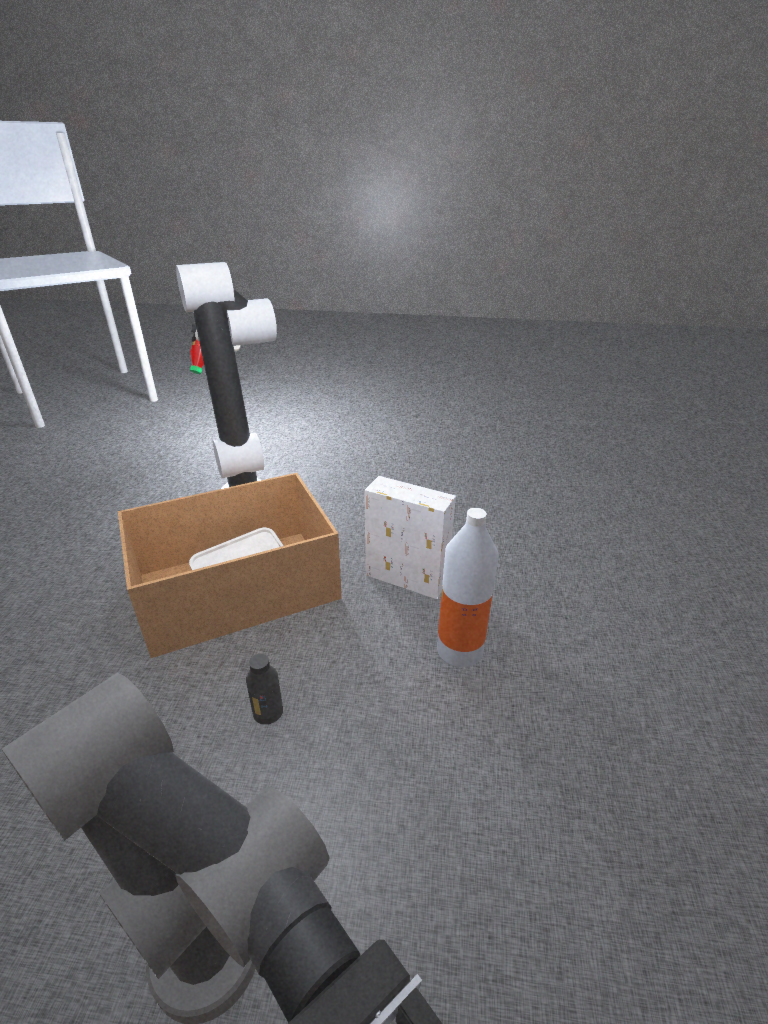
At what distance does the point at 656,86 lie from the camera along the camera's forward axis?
7.883ft

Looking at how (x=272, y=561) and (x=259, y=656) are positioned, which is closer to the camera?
(x=259, y=656)

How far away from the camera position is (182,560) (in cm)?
122.1

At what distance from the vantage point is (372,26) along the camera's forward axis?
2418 mm

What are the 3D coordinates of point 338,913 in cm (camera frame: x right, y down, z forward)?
(-5.6, 49.8, 67.2)

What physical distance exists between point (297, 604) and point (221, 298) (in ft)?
2.30

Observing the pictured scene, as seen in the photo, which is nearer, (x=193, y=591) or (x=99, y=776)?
(x=99, y=776)

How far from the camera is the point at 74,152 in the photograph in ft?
9.37

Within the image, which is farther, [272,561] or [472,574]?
[272,561]

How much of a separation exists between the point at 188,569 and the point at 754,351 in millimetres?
2718

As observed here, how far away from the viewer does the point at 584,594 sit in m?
1.16

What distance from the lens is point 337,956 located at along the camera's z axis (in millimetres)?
416

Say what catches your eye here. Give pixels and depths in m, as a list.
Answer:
- bottle (264,690): 0.844 m

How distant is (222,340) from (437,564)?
0.71 metres

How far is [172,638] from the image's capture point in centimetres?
100.2

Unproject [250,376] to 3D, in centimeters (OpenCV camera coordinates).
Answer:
(-55.1, -55.9, 223.6)

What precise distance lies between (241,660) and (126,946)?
43.4 centimetres

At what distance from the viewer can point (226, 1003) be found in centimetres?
58.4
